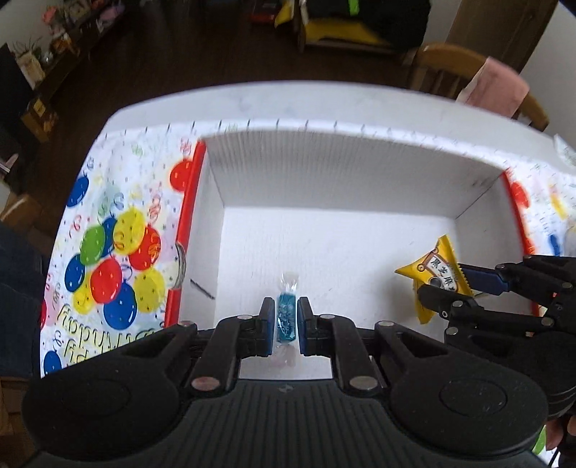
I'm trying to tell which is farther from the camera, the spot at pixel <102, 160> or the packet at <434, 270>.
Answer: The spot at pixel <102, 160>.
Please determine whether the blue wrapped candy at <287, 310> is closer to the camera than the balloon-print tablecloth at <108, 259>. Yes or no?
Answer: Yes.
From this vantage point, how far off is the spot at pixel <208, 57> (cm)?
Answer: 154.6 centimeters.
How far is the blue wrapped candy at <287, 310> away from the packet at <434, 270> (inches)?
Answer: 4.9 inches.
